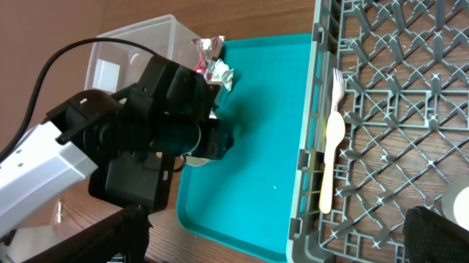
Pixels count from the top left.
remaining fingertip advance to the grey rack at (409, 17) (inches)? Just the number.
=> 15.5
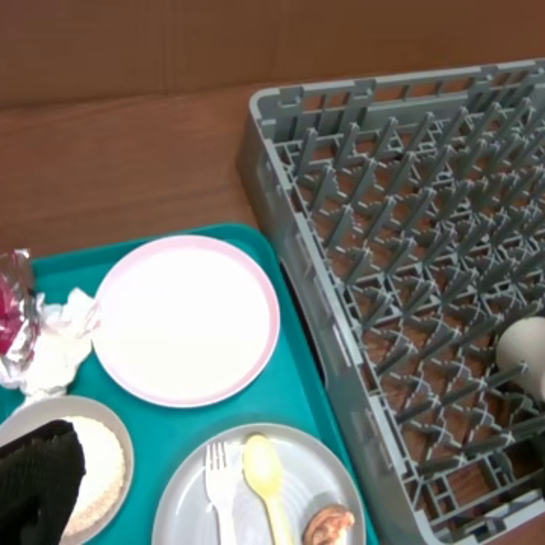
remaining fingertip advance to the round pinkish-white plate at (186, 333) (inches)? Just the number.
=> 14.0
